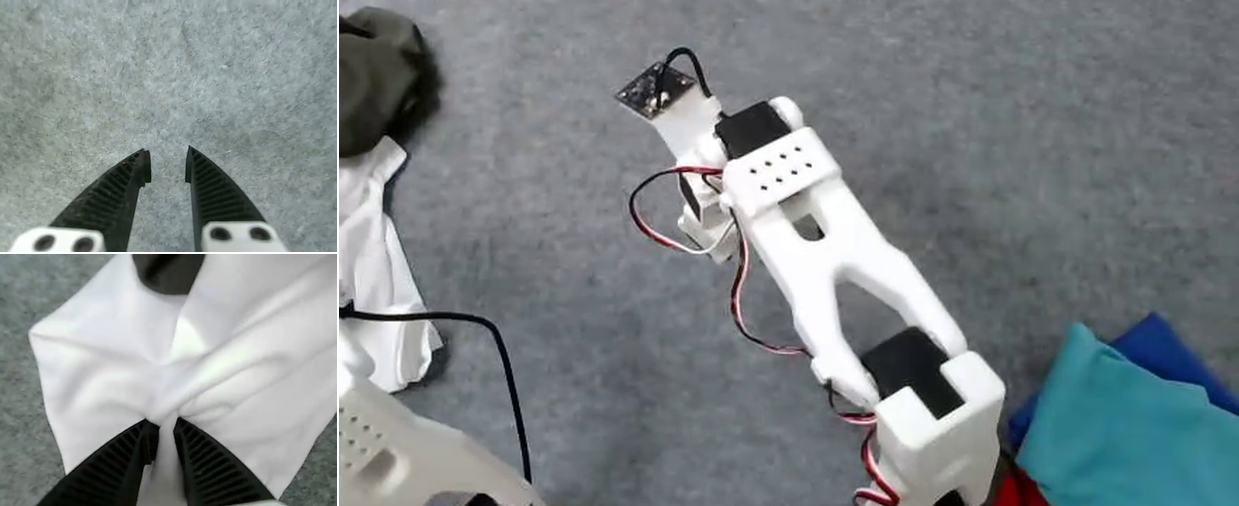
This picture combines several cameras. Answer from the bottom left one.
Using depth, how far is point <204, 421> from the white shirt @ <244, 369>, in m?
approximately 0.025 m

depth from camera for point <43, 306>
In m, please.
approximately 0.090 m

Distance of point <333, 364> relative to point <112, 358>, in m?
approximately 0.075 m

